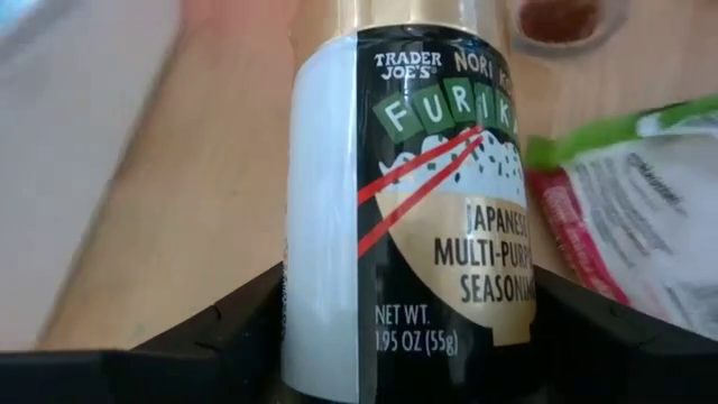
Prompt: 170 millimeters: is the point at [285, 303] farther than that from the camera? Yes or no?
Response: no

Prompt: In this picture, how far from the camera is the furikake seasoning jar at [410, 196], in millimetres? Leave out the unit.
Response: 65

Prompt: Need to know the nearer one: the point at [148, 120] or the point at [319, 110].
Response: point at [319, 110]

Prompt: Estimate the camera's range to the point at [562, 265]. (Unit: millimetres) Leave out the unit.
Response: 134

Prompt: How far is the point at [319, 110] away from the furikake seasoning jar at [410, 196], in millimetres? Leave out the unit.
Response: 27

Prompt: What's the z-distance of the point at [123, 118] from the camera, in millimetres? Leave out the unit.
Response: 140

